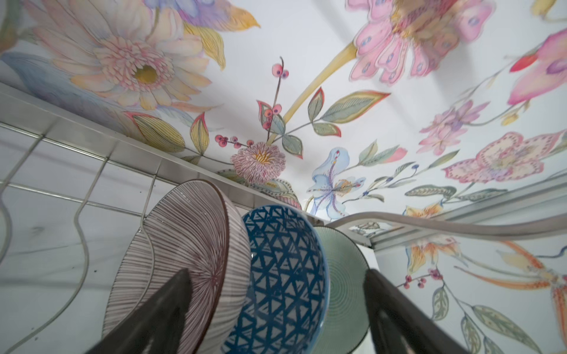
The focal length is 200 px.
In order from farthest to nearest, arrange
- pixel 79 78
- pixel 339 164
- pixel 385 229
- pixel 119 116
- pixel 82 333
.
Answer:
1. pixel 385 229
2. pixel 339 164
3. pixel 119 116
4. pixel 79 78
5. pixel 82 333

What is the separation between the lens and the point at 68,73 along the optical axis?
19.2 cm

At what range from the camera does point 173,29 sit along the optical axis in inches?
6.97

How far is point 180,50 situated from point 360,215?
266 mm

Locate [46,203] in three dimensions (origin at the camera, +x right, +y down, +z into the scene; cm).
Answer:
(-18.0, 2.7, 15.5)

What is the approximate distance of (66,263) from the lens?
0.149m

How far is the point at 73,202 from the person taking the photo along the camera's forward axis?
6.56 inches

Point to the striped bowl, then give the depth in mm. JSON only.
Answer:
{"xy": [190, 239], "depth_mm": 166}

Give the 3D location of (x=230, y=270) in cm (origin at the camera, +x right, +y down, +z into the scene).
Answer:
(-2.3, 4.7, 9.7)

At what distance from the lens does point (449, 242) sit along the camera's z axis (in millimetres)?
484

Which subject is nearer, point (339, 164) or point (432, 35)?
point (432, 35)

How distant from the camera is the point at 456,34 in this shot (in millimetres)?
199

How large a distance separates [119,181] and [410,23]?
318 mm

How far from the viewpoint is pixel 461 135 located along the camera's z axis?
304mm

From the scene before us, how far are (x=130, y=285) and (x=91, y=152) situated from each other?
105 millimetres

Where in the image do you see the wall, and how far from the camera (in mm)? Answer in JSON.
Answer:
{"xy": [306, 46], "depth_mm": 199}

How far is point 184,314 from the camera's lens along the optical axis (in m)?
0.089

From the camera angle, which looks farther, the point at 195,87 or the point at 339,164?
the point at 339,164

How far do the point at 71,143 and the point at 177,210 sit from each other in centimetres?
9.4
